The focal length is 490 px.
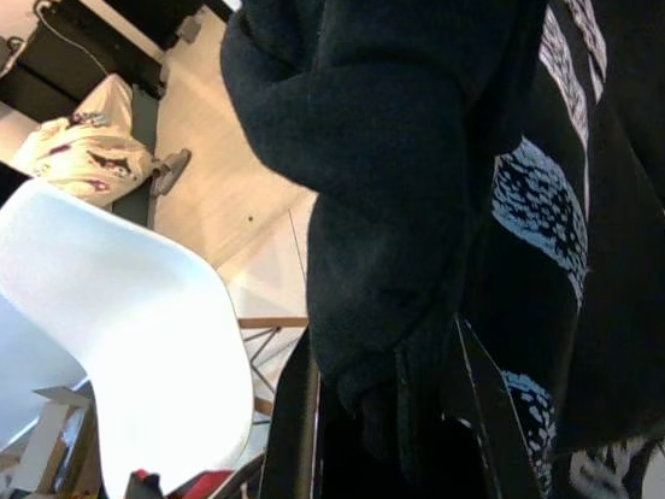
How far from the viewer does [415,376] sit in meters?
0.064

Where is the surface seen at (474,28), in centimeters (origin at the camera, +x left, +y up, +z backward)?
(-1.8, 2.8, -6.2)

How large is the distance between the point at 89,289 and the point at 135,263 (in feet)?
0.359

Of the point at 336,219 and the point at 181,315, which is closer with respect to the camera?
the point at 336,219

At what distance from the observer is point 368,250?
6.2 cm

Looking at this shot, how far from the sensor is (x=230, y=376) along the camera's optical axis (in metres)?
0.850

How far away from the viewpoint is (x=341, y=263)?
0.065m

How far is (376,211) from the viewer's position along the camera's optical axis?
0.199 ft

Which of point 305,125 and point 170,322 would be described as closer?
point 305,125

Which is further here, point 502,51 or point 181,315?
point 181,315

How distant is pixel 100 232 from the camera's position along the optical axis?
3.000ft

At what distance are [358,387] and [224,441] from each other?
0.825m

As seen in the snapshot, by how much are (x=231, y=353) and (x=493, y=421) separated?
83.7 cm

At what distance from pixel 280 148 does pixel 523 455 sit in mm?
51

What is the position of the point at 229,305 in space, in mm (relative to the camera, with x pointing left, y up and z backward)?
(187, -101, -895)

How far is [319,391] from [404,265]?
0.024 m

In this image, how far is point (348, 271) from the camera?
0.064m

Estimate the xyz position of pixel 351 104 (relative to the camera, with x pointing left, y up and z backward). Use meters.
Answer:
(-0.002, 0.018, -0.060)

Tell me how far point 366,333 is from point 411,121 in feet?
0.090

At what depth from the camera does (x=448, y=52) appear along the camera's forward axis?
0.060m

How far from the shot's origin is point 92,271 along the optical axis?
94.8 cm
